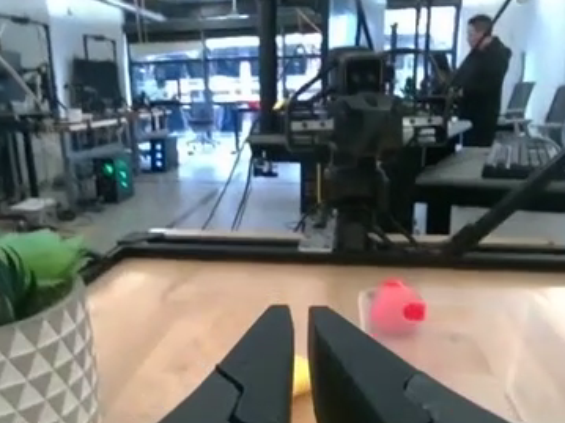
Along the camera's viewing axis, pixel column 364, row 381 is 2.8 inches out.
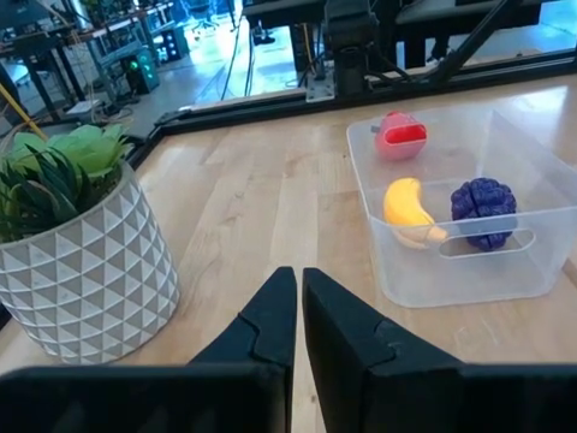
Along the camera's viewing axis, pixel column 138, row 307 is 11.9 inches out.
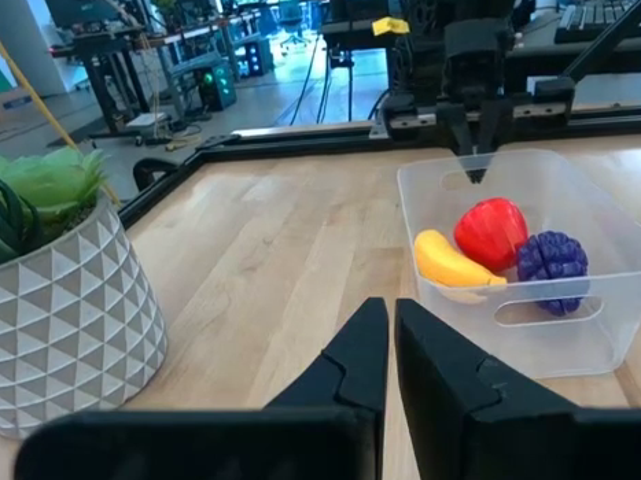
Along the camera's viewing axis, pixel column 251, row 276 is 17.3 inches out.
